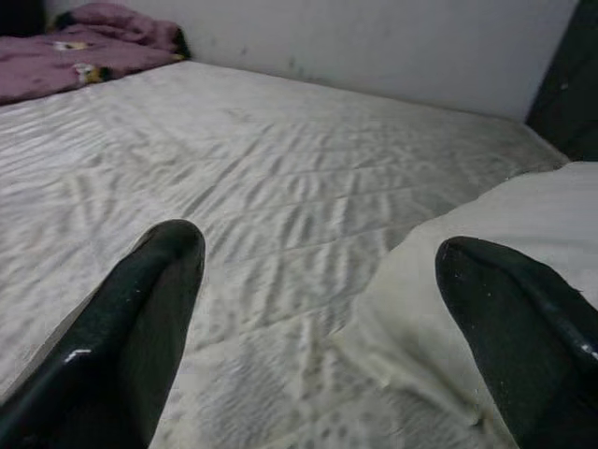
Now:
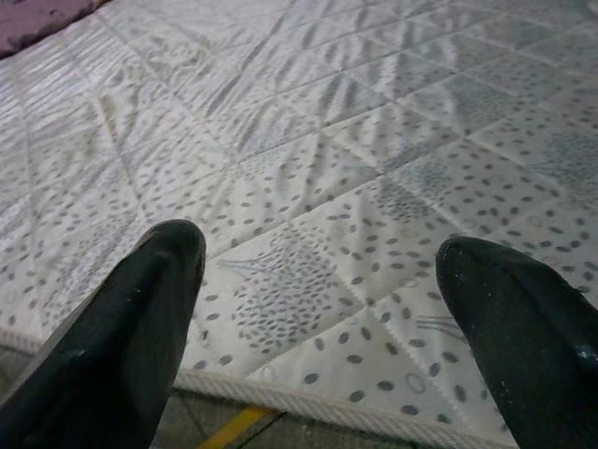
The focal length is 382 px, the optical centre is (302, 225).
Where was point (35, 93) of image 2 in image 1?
[7, 155]
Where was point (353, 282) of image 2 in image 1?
[301, 397]
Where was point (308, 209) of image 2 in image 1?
[267, 323]
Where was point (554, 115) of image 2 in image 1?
hidden
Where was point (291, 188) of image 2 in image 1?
[253, 303]
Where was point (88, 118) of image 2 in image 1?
[63, 194]
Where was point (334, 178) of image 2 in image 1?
[290, 299]
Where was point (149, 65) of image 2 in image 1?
[130, 156]
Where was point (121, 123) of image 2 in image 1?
[98, 207]
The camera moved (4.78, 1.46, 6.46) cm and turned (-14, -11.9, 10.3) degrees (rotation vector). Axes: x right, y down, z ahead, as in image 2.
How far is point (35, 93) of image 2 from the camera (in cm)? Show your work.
Match in image 1: (7, 155)
Lens distortion: small
With the camera's turn undone = (7, 155) rotated by (14, 11.9, -10.3) degrees = (91, 114)
Disparity in x = 91 - 35 = 56 px
Pixels from centre = 91 - 302 = -211 px
Depth = (focal length × move right - pixels from centre × move ahead) / disparity = (382 × 4.78 - (-211) × 6.46) / 56 = (1825.96 - (-1363.06)) / 56 = 3189.02 / 56 = 56.9 cm
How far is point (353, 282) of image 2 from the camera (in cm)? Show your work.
Match in image 1: (301, 397)
Lens distortion: small
With the camera's turn undone = (301, 397) rotated by (14, 11.9, -10.3) degrees = (400, 288)
Disparity in x = 400 - 353 = 47 px
Pixels from centre = 400 - 302 = 98 px
Depth = (focal length × move right - pixels from centre × move ahead) / disparity = (382 × 4.78 - 98 × 6.46) / 47 = (1825.96 - 633.08) / 47 = 1192.88 / 47 = 25.4 cm
